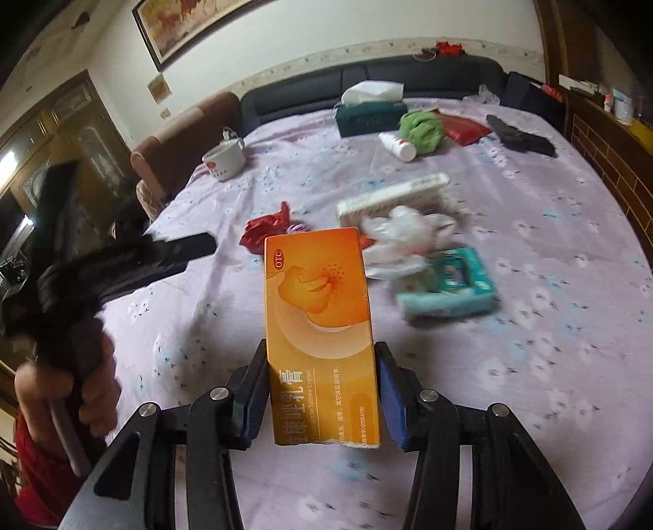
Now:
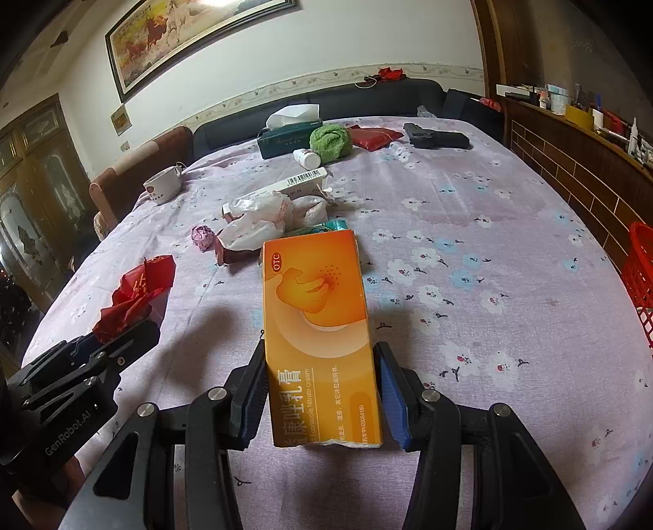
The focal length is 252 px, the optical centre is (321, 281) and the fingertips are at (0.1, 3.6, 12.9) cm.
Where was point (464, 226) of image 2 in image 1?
[567, 264]
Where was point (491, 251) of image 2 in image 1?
[587, 297]
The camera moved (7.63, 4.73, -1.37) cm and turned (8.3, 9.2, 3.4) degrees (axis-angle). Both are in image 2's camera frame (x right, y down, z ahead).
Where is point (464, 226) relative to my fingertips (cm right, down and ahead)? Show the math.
Same point in image 1: (567, 264)
Lens distortion: too large to triangulate
Depth by eye ≈ 20.6 cm
Right of the camera ≈ 13.5 cm
Down from the camera ≈ -5.2 cm
Offset = (right, down, depth) − fingertips = (13.5, -5.2, 20.6) − (0.1, 3.6, 12.9) = (13.4, -8.8, 7.7) cm
Between the fingers? no
